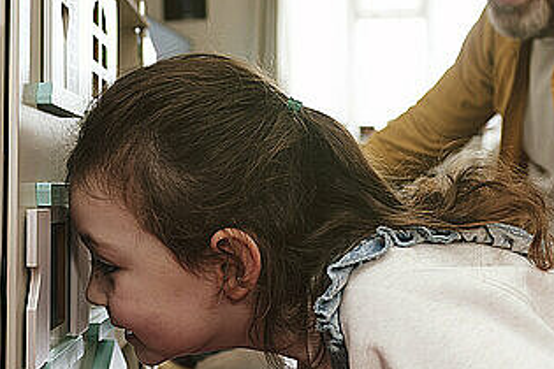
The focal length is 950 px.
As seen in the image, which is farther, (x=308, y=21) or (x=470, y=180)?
(x=308, y=21)

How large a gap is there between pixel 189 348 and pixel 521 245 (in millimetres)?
321

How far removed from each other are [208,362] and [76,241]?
2.03 m

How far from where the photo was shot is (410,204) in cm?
93

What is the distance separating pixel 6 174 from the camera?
73 cm

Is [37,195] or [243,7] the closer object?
[37,195]

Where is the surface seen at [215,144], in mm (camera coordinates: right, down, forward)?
(-55, -35, 846)

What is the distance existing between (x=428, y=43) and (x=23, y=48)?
5.10m

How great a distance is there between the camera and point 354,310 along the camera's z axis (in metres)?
0.73

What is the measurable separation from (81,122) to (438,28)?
196 inches

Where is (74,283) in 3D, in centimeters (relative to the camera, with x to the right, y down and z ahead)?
(-20, 10, 94)

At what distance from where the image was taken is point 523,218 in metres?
0.88

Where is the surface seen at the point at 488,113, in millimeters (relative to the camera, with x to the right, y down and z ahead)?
(420, -141, 1912)

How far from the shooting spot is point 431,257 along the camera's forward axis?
2.55ft

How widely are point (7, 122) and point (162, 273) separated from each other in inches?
8.1

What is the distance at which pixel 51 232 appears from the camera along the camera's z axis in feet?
2.83

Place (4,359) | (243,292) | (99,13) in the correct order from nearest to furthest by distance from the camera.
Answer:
(4,359)
(243,292)
(99,13)

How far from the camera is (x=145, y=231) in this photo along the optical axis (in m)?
0.84

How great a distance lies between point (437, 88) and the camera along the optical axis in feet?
6.25

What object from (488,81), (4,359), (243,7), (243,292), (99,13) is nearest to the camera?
(4,359)

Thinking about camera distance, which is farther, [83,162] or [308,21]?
[308,21]

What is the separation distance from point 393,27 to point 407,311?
514cm

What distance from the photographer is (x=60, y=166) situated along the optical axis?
914 mm
